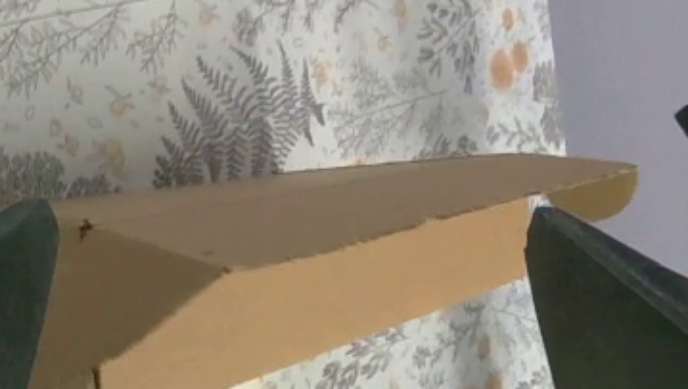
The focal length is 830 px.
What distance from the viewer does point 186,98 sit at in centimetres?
49.3

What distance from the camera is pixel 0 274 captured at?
121 mm

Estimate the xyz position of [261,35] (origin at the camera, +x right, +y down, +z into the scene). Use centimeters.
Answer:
(-5.5, -10.6, 54.0)

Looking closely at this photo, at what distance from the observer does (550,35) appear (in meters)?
0.847

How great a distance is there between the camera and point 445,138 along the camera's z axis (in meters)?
0.700

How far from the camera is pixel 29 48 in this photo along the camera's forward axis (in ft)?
1.359

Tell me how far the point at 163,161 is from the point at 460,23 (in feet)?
1.147

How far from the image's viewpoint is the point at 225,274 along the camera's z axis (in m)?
0.208

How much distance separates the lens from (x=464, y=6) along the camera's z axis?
731 millimetres

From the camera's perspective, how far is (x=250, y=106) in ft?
1.744

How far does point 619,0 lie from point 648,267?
0.829 m

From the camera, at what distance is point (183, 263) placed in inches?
8.24

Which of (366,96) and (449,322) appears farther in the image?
(449,322)

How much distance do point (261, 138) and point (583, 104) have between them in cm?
49.0

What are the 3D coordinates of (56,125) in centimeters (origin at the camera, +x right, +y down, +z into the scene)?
(-15.2, -3.7, 42.6)

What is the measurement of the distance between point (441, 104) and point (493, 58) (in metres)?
0.102

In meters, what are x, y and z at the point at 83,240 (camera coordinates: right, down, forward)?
(-0.075, 0.013, 0.235)

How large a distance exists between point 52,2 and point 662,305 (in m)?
0.394
